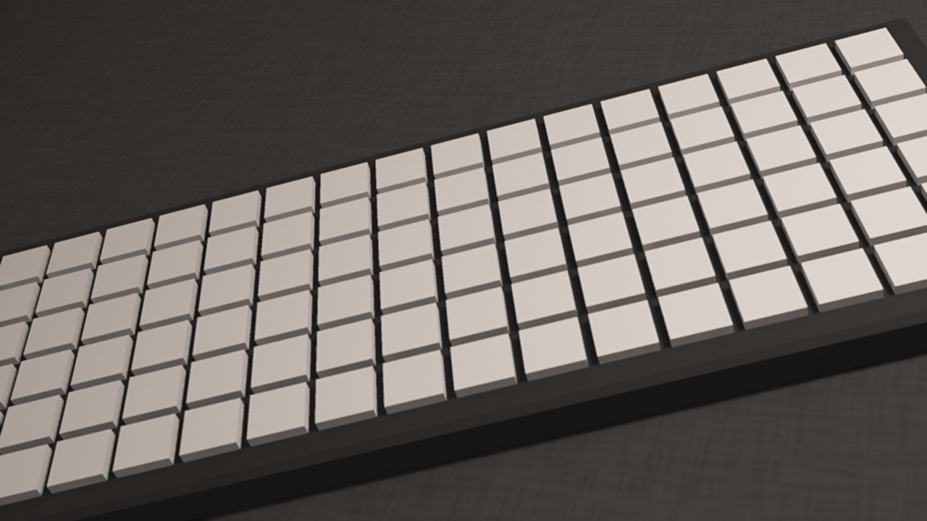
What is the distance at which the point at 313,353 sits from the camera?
13.66 inches

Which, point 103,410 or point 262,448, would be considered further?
point 103,410

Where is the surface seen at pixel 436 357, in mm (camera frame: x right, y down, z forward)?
(-7, 26, 329)

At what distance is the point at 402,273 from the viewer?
358 millimetres

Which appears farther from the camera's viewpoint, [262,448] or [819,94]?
[819,94]

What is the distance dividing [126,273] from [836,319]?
22.0cm

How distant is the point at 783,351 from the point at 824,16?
0.563 ft

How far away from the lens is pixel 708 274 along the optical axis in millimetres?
326

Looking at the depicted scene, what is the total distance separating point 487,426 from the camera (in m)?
0.314

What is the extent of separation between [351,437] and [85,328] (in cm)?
10.8

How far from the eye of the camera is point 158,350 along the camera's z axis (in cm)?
36.1

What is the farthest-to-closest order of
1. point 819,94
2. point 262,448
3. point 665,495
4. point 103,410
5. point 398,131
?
point 398,131 → point 819,94 → point 103,410 → point 262,448 → point 665,495

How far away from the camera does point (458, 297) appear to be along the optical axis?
34.4cm

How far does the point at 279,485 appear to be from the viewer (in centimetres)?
32.3

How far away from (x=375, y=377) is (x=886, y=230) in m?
0.141

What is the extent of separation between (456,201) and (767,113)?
0.321 ft

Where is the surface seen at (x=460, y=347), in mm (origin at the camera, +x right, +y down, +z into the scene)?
(-1, 23, 329)

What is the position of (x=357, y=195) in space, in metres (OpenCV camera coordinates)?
(-0.034, -0.021, 0.394)

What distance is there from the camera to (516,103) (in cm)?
43.8

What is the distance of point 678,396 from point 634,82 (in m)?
0.152

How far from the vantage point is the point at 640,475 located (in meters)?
0.304

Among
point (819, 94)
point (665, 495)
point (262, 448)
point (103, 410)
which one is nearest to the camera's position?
point (665, 495)
